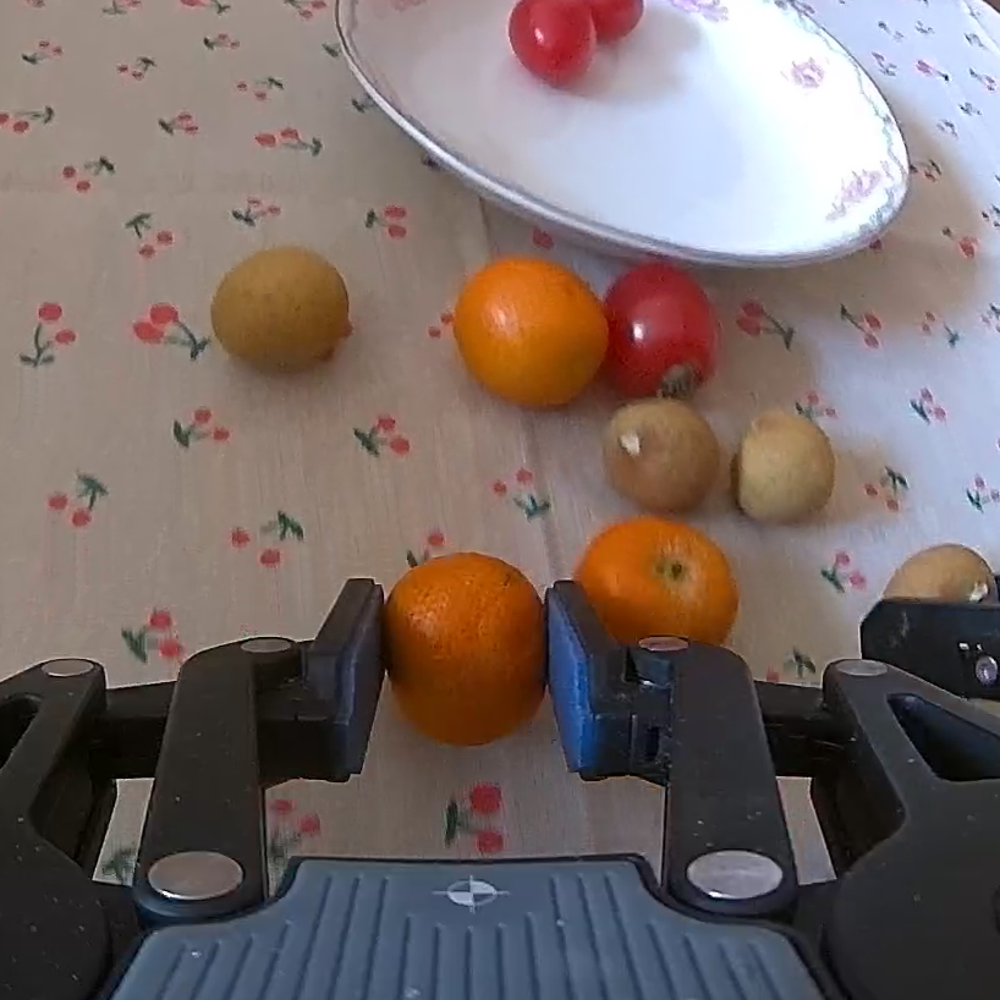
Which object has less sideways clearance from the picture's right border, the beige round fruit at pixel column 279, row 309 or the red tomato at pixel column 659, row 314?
the red tomato

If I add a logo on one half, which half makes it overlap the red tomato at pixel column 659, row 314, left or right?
right

